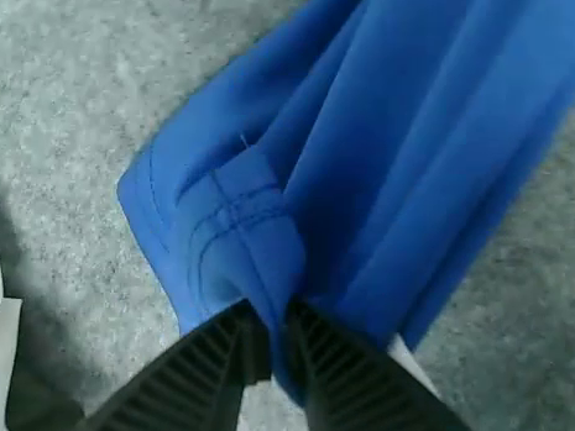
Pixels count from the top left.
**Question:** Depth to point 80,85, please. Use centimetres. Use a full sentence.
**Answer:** Point 80,85 sits 20.6 centimeters from the camera.

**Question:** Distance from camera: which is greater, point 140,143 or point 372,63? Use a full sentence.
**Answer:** Of point 140,143 and point 372,63, the one with the larger depth is point 140,143.

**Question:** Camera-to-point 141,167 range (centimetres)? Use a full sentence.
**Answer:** Point 141,167 sits 19.3 centimeters from the camera.

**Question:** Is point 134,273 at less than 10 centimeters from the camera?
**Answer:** no

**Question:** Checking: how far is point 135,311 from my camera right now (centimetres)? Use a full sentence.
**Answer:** Point 135,311 appears at a camera distance of 21.7 centimeters.

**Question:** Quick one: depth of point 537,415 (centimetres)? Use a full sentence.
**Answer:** The picture puts point 537,415 at a depth of 19.8 centimeters.

